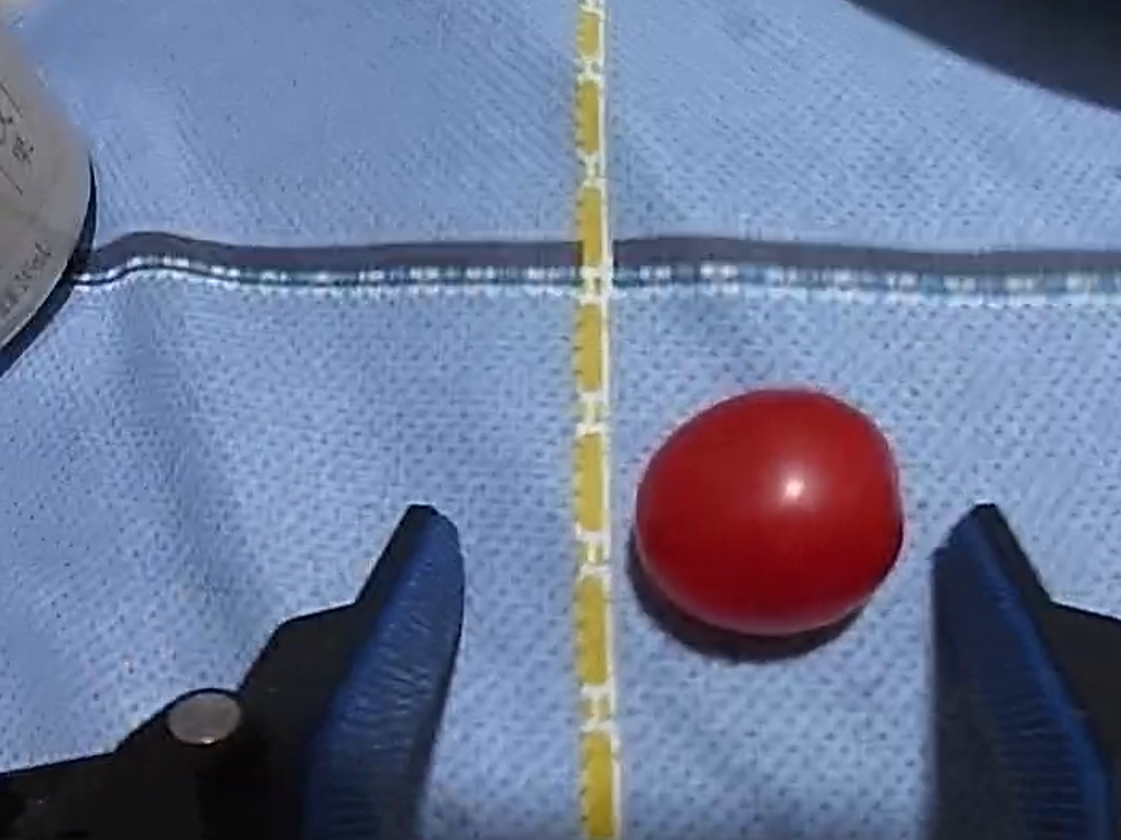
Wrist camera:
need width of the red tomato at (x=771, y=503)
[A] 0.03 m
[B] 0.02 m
[A]
